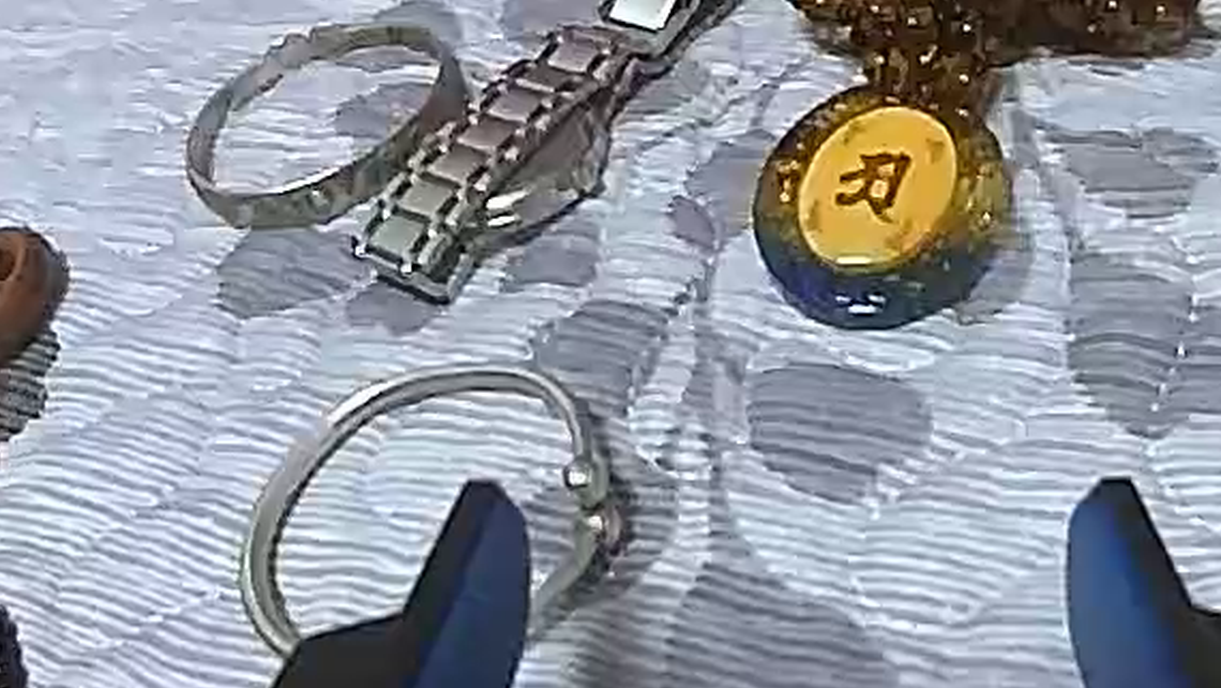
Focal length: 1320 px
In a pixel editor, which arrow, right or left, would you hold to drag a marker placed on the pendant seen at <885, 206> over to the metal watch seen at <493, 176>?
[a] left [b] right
a
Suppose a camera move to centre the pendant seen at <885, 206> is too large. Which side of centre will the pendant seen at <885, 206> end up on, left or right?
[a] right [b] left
b
